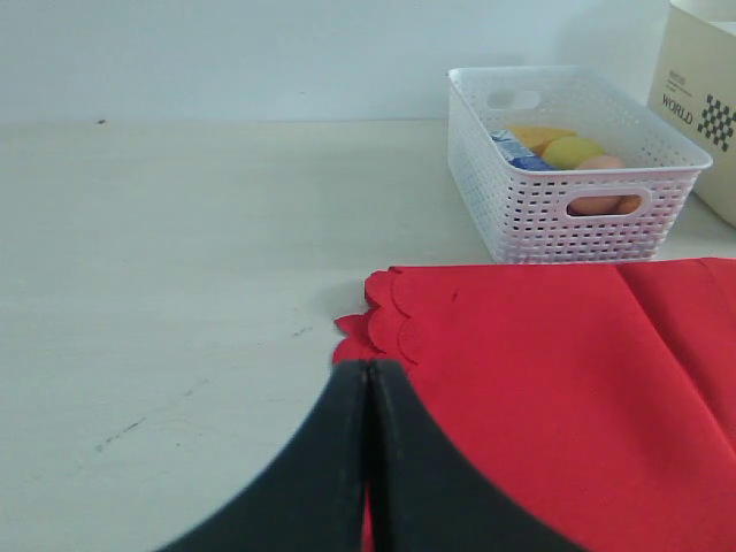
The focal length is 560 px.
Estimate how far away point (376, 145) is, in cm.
60.9
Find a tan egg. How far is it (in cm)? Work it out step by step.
Location: (583, 206)
Endpoints: (569, 207), (616, 204)
Size in the image = sqrt((616 - 569)**2 + (207 - 204)**2) = 47 px
Physical size ~ 3.5 cm
Distance from the camera = focal length * physical size / size in the image = 560 * 3.5 / 47 = 41.7 cm
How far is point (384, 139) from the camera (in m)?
0.623
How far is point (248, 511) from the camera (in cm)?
6.6
